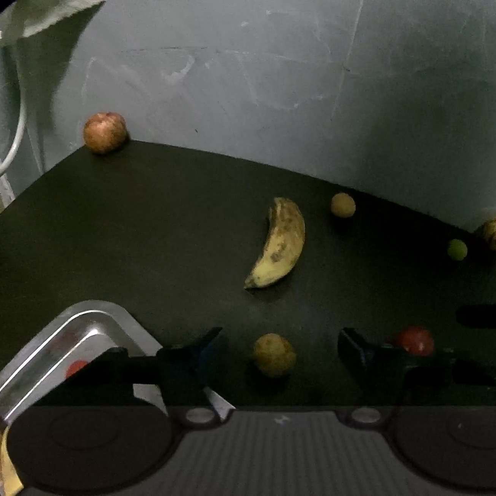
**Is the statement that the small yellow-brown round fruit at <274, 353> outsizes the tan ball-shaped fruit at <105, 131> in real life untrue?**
yes

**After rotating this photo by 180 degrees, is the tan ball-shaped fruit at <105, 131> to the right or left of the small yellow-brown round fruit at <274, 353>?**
right

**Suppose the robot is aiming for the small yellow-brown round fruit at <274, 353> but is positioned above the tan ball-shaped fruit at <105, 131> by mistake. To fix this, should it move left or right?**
right

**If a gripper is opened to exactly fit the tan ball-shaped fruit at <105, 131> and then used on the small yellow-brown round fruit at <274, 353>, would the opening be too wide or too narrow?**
too wide

